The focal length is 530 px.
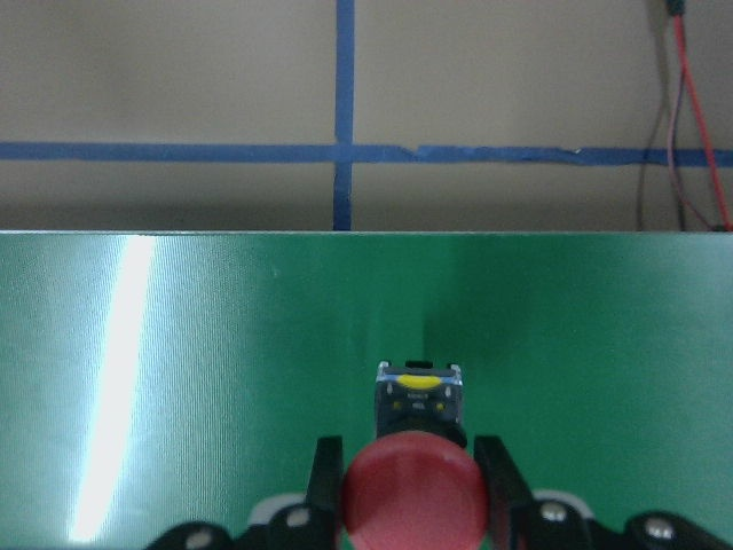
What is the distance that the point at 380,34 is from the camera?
0.292m

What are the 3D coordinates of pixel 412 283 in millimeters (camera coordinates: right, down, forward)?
(20, 4, 236)

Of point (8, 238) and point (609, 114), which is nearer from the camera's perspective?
point (8, 238)

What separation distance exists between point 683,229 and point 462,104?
145 mm

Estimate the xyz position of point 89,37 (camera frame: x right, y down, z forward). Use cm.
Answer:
(-15.4, -13.2, 29.3)

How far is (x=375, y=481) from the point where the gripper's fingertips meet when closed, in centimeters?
2.8

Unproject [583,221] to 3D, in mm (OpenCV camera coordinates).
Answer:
(122, -30, 303)

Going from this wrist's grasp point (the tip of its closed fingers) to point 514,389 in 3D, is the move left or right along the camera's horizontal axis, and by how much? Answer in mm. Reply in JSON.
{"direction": "right", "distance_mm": 54}

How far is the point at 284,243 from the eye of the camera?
234mm

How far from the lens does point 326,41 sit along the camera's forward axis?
29.3cm

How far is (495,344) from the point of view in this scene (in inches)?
9.43

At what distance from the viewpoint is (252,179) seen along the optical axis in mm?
302

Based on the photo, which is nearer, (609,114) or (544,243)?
(544,243)

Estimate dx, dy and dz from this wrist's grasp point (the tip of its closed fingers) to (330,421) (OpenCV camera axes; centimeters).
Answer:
(-2.9, 0.9, 8.3)

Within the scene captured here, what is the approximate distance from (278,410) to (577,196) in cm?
20.0

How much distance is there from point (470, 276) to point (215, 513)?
0.523ft

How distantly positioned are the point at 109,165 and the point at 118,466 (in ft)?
0.538

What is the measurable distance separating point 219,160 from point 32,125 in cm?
10.7

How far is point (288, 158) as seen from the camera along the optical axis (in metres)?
0.300

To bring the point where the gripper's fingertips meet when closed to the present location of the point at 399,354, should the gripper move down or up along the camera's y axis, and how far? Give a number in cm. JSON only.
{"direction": "up", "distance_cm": 2.2}

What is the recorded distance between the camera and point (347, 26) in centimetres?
29.1

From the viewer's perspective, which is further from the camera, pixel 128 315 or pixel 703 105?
pixel 703 105

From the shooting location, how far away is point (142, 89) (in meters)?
0.296

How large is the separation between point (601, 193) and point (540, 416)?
0.447ft

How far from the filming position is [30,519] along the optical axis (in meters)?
0.246
